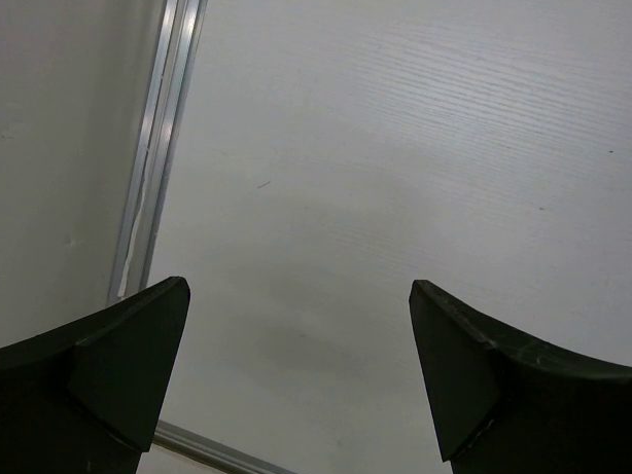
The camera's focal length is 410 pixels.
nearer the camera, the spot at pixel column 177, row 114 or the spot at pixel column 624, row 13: spot at pixel column 624, row 13
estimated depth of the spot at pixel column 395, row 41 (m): 0.312
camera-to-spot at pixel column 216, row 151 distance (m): 0.348
